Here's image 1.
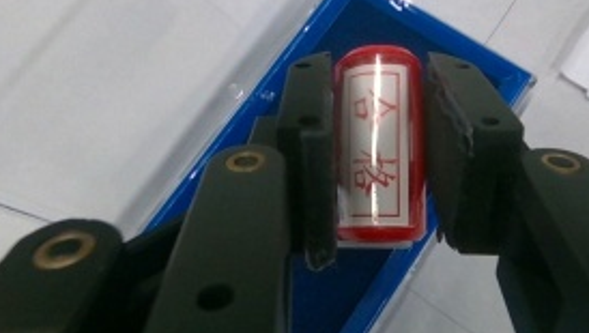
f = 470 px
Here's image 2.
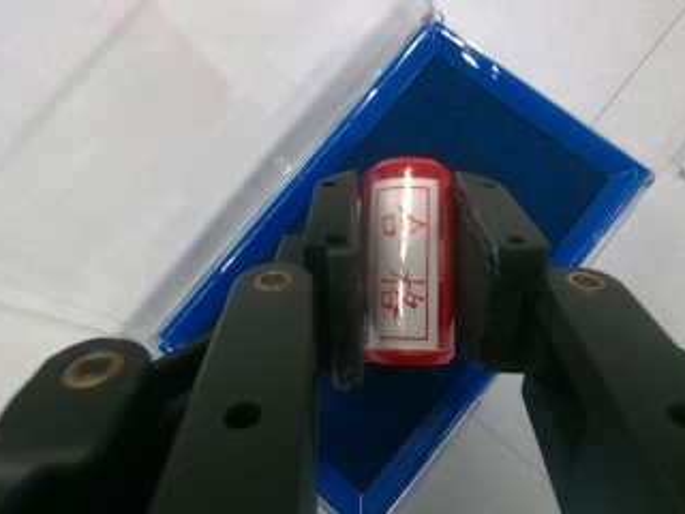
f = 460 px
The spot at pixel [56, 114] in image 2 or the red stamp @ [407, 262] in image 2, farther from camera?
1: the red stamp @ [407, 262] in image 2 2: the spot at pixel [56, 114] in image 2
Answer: 2
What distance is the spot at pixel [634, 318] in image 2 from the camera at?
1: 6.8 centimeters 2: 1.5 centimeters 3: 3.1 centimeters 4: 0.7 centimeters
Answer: 1
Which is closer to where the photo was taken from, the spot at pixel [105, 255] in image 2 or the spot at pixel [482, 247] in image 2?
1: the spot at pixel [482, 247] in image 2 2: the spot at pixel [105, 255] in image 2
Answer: 1
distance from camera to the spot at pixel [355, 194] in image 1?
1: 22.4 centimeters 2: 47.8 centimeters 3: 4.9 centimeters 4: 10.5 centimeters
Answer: 4
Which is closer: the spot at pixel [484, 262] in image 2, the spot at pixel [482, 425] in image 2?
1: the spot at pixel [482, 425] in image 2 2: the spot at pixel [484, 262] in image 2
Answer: 2
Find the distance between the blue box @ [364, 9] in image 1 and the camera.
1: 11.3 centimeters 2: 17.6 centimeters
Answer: 2
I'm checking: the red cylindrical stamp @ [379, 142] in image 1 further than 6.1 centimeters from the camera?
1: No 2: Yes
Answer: 2
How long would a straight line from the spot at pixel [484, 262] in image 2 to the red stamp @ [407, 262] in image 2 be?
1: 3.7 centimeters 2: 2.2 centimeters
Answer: 2
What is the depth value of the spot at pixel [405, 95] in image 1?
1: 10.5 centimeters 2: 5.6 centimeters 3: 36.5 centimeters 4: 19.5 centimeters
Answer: 1
